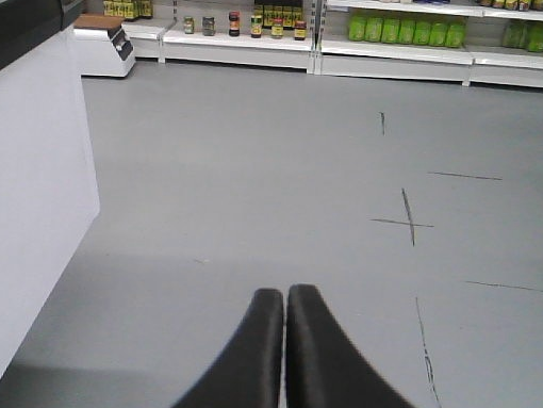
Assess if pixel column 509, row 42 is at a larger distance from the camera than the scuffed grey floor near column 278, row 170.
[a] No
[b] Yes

b

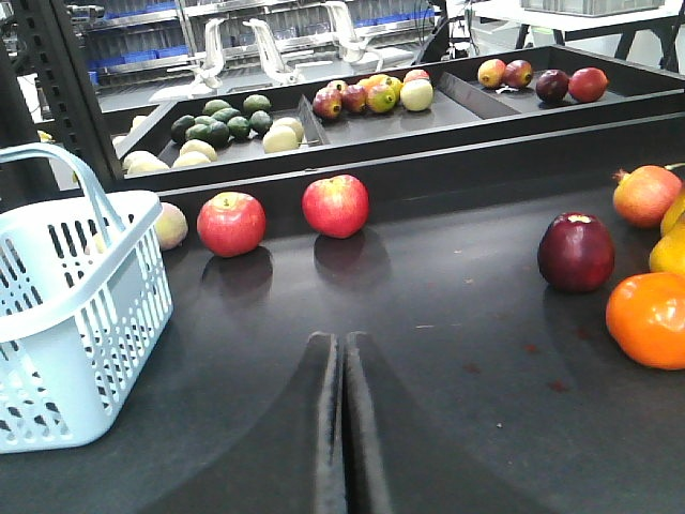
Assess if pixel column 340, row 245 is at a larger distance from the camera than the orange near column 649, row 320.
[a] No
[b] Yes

b

